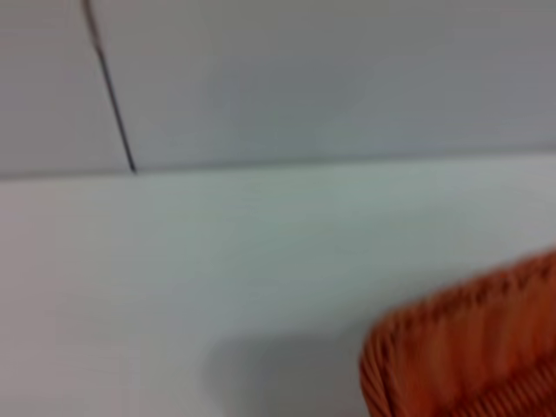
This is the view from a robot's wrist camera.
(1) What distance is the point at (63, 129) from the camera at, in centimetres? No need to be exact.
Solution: I'd say 45cm.
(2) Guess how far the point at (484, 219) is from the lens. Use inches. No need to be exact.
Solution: 18in.
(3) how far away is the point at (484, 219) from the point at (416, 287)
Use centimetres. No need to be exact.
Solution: 9cm or so.
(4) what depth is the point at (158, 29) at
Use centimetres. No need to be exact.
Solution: That's 38cm.
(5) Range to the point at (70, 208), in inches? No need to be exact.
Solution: Somewhere near 18in.
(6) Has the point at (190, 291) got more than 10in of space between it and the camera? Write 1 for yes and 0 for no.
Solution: 1
